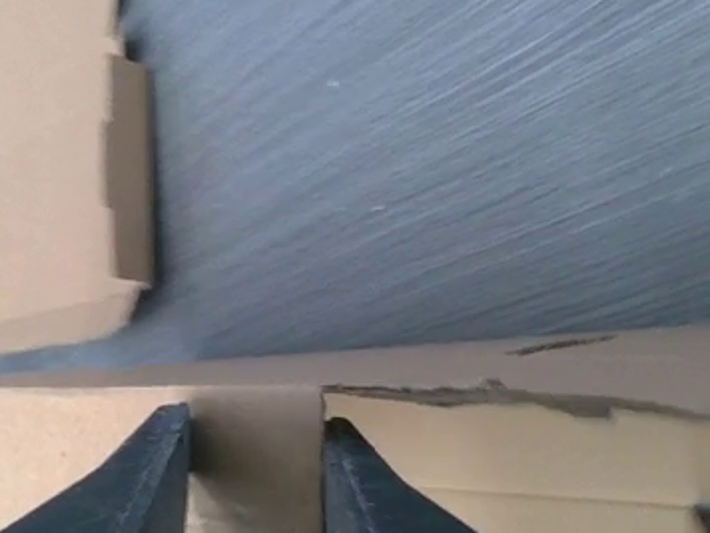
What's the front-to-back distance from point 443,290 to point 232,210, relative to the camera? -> Point 232,210 is farther by 8.0 centimetres.
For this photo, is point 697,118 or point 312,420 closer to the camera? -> Point 312,420 is nearer.
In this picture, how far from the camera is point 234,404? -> Point 234,404 sits about 13.5 centimetres away.
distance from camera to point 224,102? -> Depth: 41.3 centimetres.
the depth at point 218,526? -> Roughly 13.7 centimetres from the viewpoint.
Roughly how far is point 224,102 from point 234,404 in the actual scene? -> About 30.3 centimetres, straight-line.
